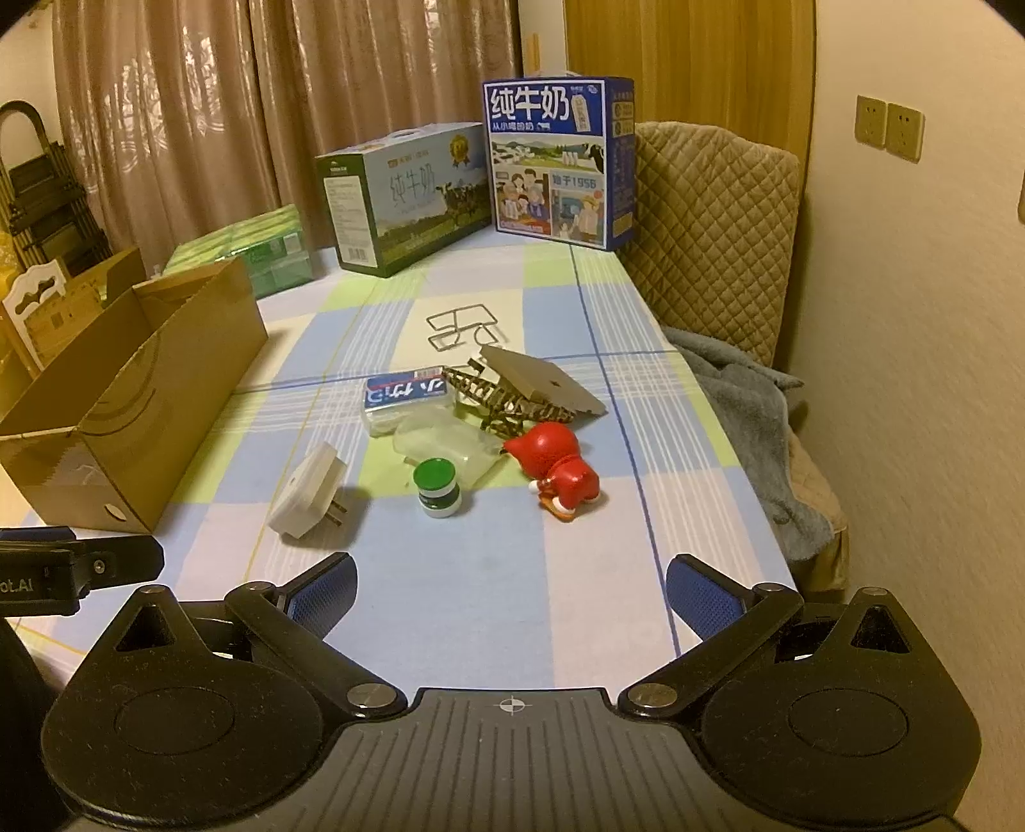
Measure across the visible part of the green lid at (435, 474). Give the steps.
Physical span ≈ 3.0 cm
Opposite edges: (413, 474), (455, 474)
Span in the image = 455 − 413 = 42 px
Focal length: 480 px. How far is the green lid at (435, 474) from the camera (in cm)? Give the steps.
Depth = focal length × physical span ÷ span in the image = 480 × 3.0 ÷ 42 = 34.3 cm
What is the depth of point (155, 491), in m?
0.358
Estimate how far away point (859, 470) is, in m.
0.746
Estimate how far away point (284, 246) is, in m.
0.655
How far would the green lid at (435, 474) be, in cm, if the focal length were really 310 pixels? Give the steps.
Depth = focal length × physical span ÷ span in the image = 310 × 3.0 ÷ 42 = 22.1 cm
